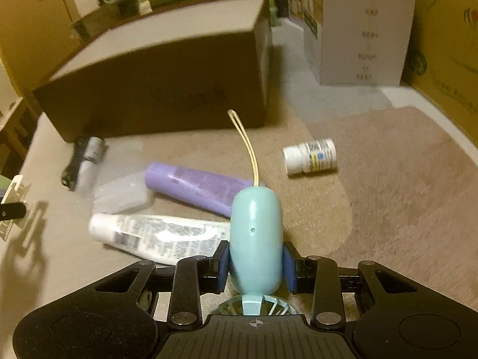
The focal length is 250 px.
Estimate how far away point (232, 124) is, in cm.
27.8
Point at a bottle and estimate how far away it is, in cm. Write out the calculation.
Location: (311, 156)
Edges: (283, 161), (336, 153)
Apparent size = √((336 - 283)² + (161 - 153)²) = 54 px
Real size ≈ 4.8 cm
Distance from the camera = focal length · real size / apparent size = 250 · 4.8 / 54 = 22.2 cm
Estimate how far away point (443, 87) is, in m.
0.250
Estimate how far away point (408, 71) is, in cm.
30.5
